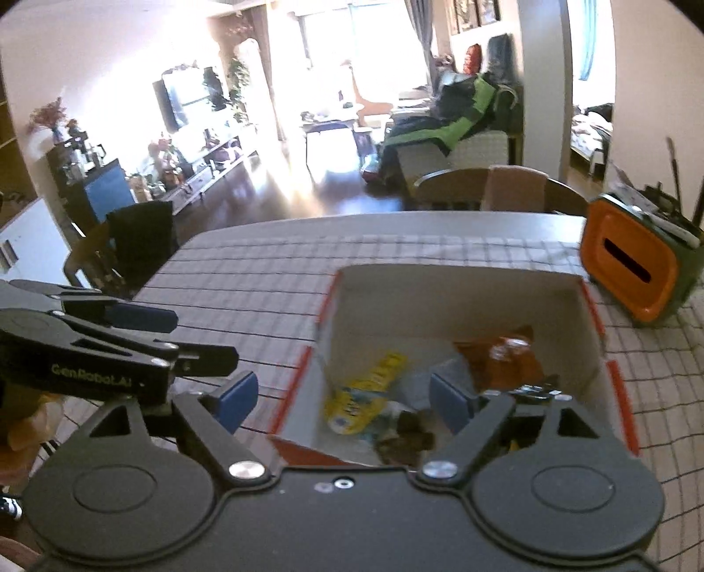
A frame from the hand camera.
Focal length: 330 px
With the point at [136, 102] set to zero depth, the point at [208, 81] sits at 0.97 m.
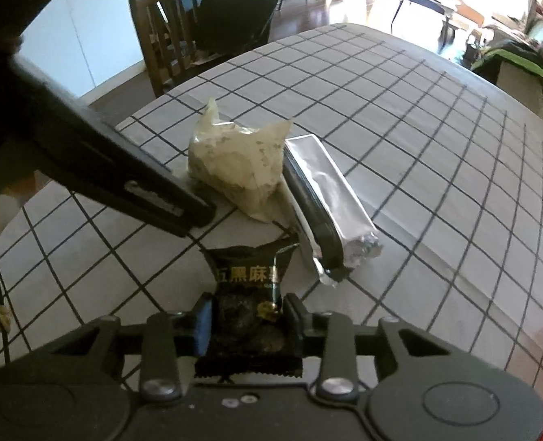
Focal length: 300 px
With the point at [95, 337] set to zero depth, the point at [286, 184] sits at 0.13 m.
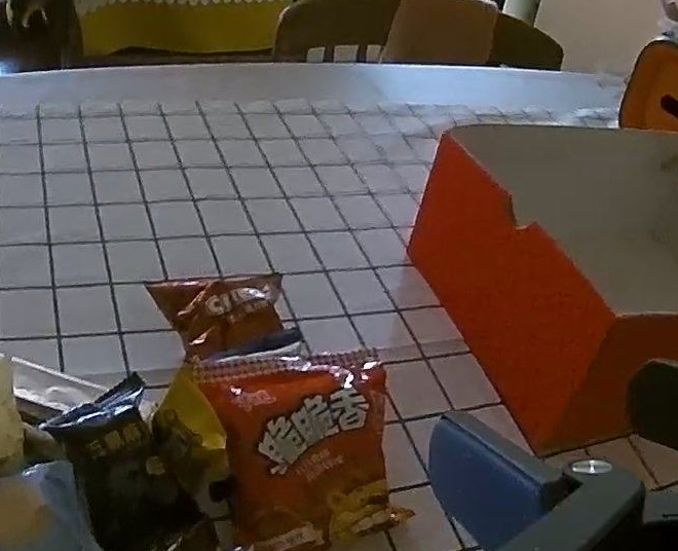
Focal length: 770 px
With the point at [248, 393] set to zero depth, the point at [422, 270] sits at 0.20 m.
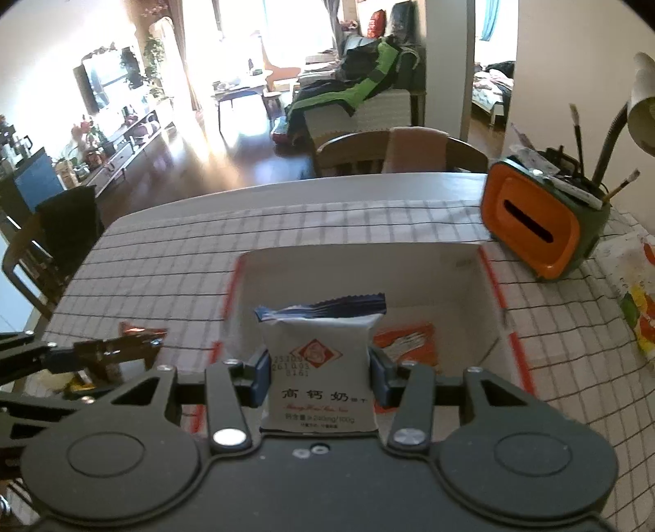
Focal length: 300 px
With the point at [303, 411] set to zero depth, the point at [574, 231] sits at 0.16 m.
